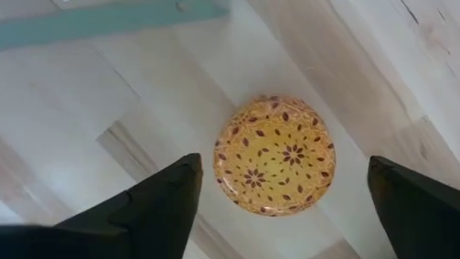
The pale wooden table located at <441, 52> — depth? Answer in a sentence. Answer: Its depth is about 17cm.
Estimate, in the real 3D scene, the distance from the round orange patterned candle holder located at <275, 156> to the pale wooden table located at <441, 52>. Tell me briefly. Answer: ~11cm
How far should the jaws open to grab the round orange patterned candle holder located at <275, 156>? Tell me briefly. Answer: roughly 6cm
